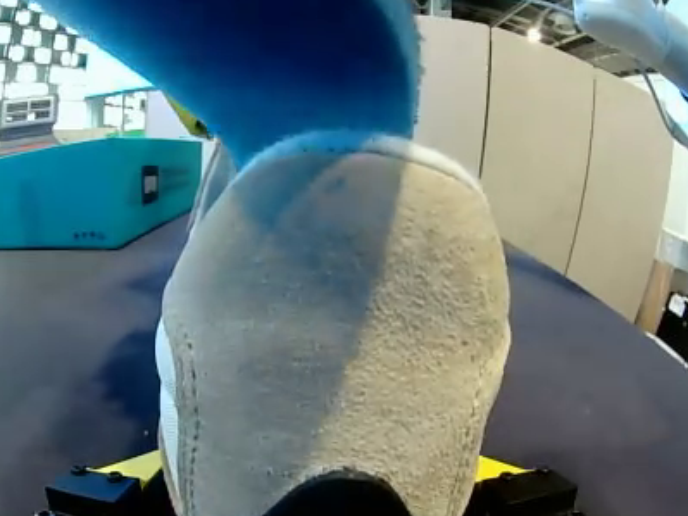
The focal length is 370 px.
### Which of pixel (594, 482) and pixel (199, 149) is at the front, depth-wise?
pixel (594, 482)

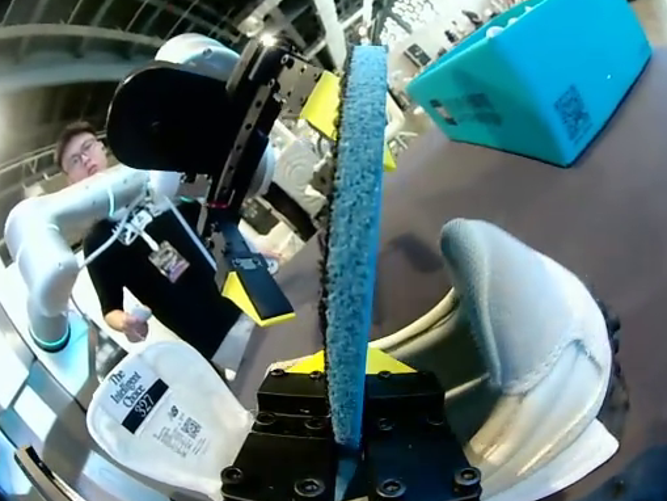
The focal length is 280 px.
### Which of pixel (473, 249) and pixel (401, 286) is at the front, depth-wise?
pixel (473, 249)

